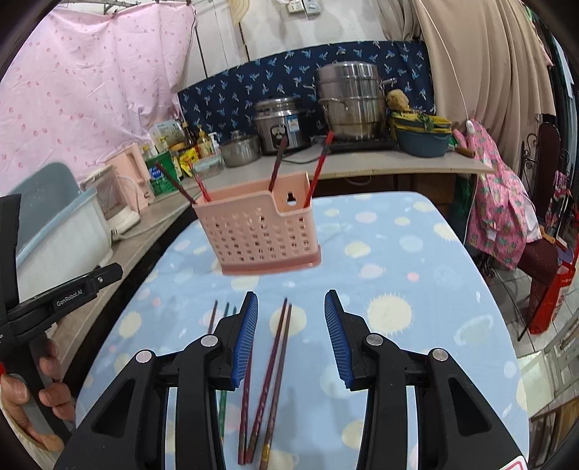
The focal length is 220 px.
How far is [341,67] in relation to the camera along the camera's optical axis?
60.9 cm

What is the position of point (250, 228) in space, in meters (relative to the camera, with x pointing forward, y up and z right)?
(0.342, 0.023, -0.062)

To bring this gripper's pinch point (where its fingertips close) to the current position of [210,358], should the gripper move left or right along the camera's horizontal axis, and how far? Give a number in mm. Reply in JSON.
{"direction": "left", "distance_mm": 30}

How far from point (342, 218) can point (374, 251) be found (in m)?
0.135

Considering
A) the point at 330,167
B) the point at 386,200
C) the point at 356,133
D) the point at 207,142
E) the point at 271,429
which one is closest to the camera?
the point at 271,429

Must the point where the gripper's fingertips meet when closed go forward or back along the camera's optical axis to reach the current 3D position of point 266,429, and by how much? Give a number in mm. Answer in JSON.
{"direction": "forward", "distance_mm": 47}

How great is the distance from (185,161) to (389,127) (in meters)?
0.972

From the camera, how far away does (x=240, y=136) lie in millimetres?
903

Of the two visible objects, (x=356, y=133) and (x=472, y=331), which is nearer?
(x=472, y=331)

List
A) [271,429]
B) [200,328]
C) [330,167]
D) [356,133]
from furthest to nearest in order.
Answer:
1. [356,133]
2. [330,167]
3. [200,328]
4. [271,429]

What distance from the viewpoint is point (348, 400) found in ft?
0.624

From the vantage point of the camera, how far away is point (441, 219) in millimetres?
402

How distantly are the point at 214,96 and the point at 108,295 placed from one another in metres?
1.174

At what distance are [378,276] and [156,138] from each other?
122.8 centimetres

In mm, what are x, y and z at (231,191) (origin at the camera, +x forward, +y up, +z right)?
(371, 89, -103)

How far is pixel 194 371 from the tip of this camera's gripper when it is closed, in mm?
77

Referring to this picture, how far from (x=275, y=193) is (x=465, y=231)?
852mm

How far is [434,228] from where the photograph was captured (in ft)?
1.255

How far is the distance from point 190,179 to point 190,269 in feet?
2.249

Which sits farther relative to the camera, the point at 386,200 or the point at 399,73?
the point at 399,73

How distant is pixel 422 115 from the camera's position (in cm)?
58.3

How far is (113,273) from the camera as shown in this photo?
171 millimetres

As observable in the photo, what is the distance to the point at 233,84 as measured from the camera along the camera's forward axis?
97.6 centimetres

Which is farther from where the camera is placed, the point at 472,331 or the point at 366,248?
the point at 366,248

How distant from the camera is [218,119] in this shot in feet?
3.706

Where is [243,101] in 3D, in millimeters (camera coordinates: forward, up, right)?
(1039, 783, -262)

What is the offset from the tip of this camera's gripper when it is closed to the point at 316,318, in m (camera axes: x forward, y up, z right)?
(0.161, -0.065, 0.033)
